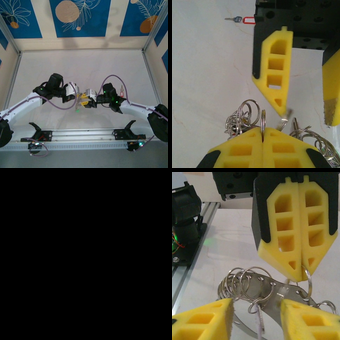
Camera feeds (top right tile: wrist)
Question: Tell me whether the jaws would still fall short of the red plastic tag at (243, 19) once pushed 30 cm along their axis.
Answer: Yes

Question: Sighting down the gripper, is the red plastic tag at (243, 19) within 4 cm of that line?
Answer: No

